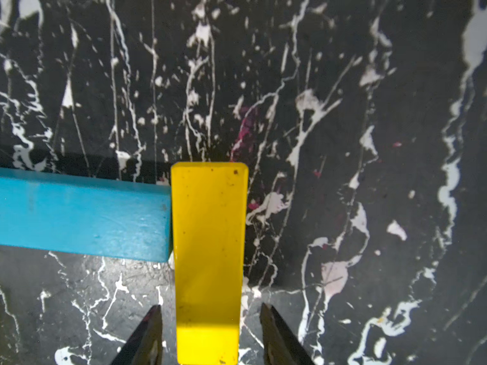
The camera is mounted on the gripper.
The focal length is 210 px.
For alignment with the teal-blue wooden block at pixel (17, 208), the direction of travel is left.
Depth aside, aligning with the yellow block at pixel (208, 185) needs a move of 0.003 metres left and 0.054 metres up.
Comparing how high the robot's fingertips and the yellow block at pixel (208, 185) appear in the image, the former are lower.
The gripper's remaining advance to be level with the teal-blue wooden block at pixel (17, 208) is 0.013 metres.
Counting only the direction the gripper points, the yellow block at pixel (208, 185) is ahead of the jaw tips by 0.011 metres.
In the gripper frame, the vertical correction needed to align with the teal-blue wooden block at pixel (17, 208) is 0.044 metres up.
